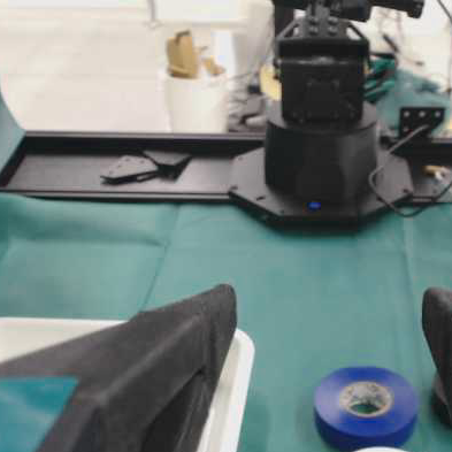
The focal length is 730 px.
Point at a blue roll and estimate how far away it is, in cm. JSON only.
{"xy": [365, 405], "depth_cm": 53.7}
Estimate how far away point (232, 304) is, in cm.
16.9
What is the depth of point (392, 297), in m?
0.68
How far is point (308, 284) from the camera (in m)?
0.69
